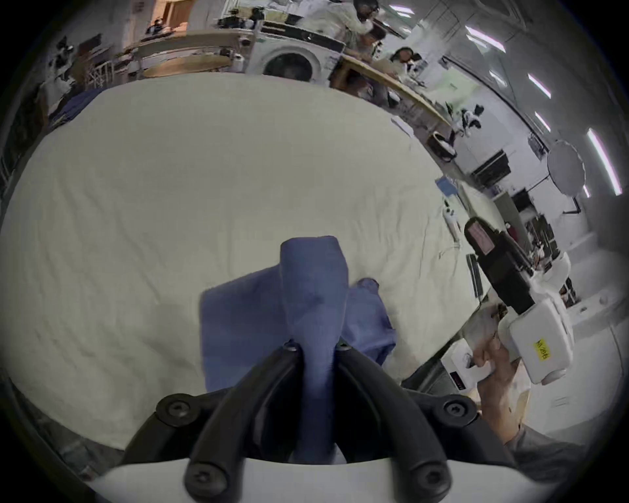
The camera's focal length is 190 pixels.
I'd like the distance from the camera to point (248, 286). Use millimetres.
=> 230 millimetres
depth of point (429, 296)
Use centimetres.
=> 37 centimetres
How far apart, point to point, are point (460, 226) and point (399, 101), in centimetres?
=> 427 centimetres
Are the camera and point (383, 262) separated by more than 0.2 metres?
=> yes
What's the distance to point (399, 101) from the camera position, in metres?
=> 2.99 metres
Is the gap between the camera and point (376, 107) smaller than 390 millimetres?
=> no
